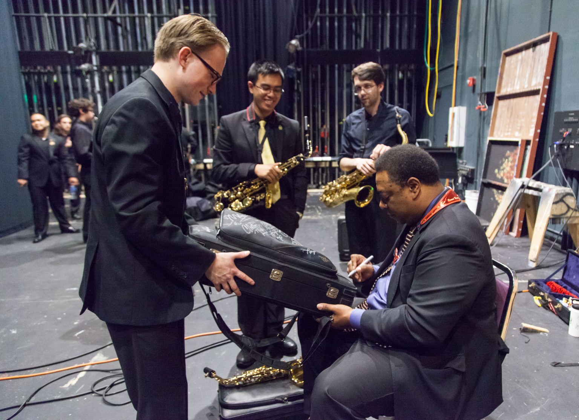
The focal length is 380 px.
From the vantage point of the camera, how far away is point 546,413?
1.89 meters

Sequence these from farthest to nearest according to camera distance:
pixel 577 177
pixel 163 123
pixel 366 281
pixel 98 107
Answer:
1. pixel 98 107
2. pixel 577 177
3. pixel 366 281
4. pixel 163 123

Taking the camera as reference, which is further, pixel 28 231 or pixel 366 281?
pixel 28 231

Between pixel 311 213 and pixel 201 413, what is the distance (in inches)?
192

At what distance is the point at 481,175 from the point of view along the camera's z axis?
19.1ft

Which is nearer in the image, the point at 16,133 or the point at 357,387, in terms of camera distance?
the point at 357,387

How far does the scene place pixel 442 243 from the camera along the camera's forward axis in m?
1.24

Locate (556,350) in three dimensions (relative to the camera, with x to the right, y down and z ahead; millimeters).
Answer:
(1688, 889, 2430)

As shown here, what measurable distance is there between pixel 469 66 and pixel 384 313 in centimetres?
632

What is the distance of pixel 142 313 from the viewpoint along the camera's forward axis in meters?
1.21

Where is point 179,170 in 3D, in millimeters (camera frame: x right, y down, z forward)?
(-358, -128, 1255)

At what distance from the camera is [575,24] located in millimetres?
4039

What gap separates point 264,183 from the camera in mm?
2496

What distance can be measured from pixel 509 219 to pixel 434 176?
3680 mm

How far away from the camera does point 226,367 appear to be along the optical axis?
2.39m

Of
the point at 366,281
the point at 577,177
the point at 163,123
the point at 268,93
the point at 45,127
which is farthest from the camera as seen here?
the point at 45,127

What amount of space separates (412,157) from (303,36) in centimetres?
746

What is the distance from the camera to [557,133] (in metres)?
4.27

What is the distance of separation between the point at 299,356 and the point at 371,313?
1.25 metres

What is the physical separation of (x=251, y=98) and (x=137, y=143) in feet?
22.8

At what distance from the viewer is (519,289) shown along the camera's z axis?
3.32 metres

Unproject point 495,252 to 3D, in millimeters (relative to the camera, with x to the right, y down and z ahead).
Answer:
(2340, 478, 4379)
